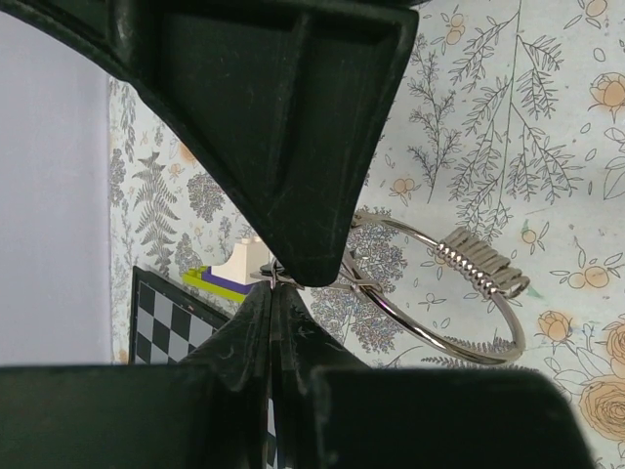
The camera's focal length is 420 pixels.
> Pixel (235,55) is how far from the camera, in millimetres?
Approximately 98 mm.
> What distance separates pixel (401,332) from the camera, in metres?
Approximately 0.333 m.
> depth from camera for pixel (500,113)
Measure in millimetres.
Approximately 276 mm.
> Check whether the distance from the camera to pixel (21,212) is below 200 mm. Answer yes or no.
No.
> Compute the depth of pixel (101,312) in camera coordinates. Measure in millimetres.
Approximately 636 mm.
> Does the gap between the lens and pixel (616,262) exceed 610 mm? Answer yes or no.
No.
